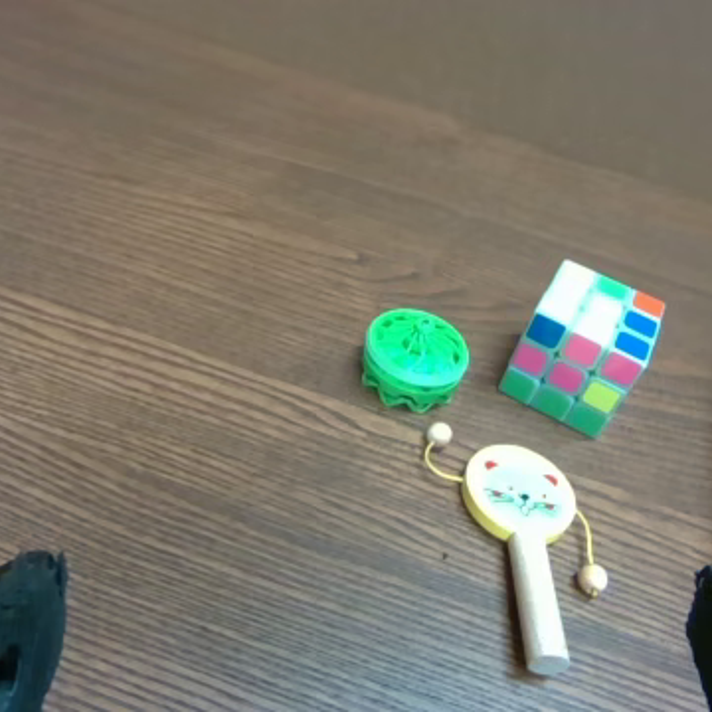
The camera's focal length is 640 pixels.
Of the cube near (580,362) and the yellow disc, the object located closer to the end-effector's fingertips is the yellow disc.
In the image, the sideways direction toward the green toy for the gripper is right.
the on-screen vertical direction for getting the green toy to the yellow disc is down
